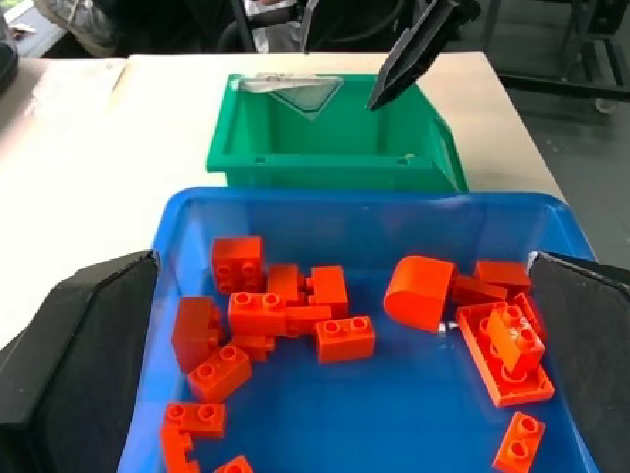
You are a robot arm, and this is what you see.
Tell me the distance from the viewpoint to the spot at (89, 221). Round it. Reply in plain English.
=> Its depth is about 39 cm.
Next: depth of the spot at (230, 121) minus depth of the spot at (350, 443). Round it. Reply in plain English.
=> It's 9 cm deeper.
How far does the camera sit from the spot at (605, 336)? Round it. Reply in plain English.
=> I'd say 8 cm.
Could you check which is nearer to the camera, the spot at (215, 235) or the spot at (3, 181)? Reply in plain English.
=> Going with the spot at (215, 235).
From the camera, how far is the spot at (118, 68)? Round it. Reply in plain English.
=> 58 cm, roughly.
